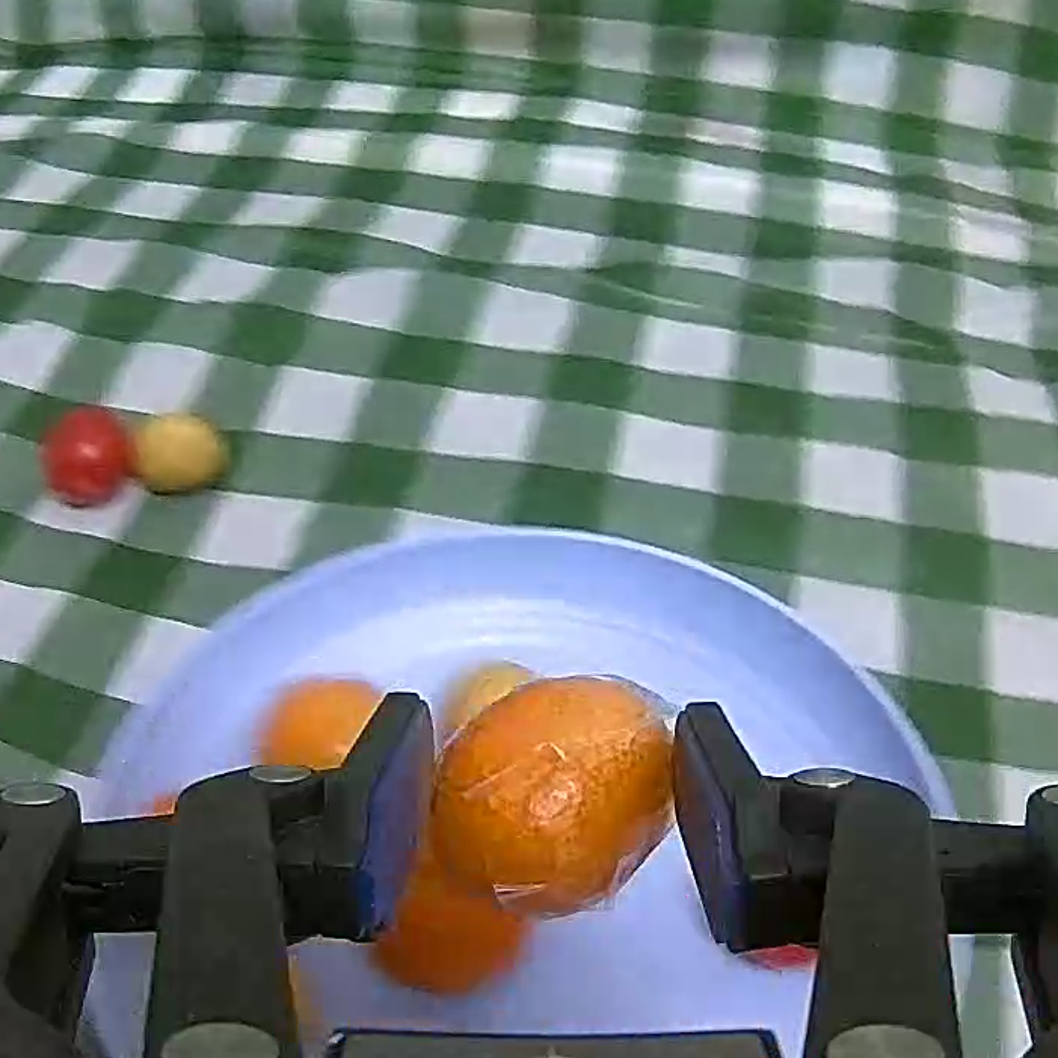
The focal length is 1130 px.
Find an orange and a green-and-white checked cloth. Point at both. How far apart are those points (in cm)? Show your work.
Orange: at (551, 794), depth ≈ 13.4 cm
Green-and-white checked cloth: at (1013, 58), depth ≈ 52.3 cm
Difference across the image ≈ 34.3 cm
Depth difference = 52.3 - 13.4 = 38.9 cm
Total distance = sqrt(difference across the image^2 + depth difference^2) = sqrt(34.3^2 + 38.9^2) = 51.9 cm
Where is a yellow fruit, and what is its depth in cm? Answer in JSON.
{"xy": [183, 453], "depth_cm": 36.0}
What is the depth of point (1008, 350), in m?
0.434
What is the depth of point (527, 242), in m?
0.475
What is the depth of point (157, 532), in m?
0.352
